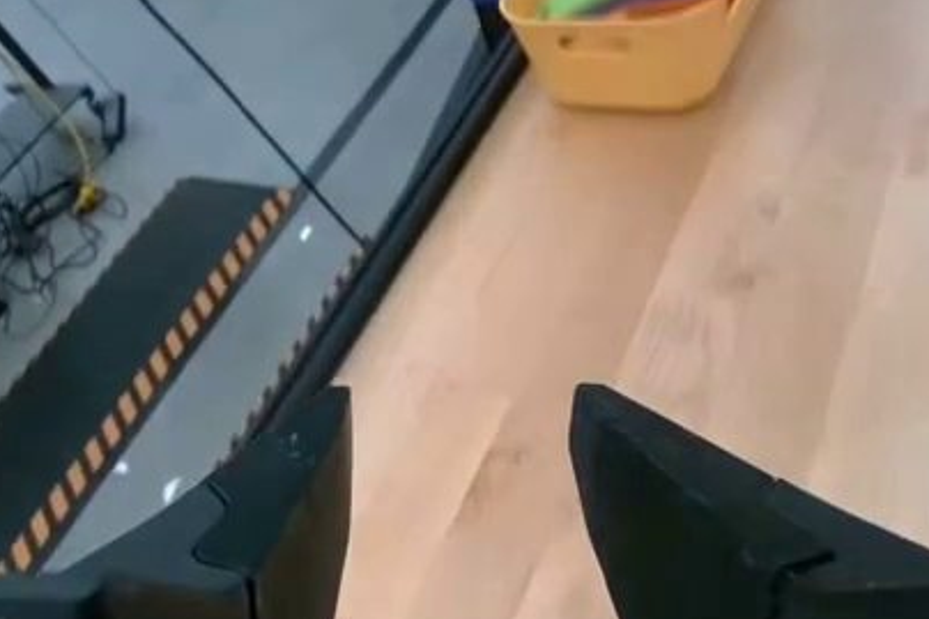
Q1. left shift needed to align gripper with the basket seen at <610, 63>? (yes/no)
A1. no

Q2. Work out how far the basket seen at <610, 63> is from the camera's viewpoint. Answer in a sentence.
A2. The depth of the basket seen at <610, 63> is 46 cm.

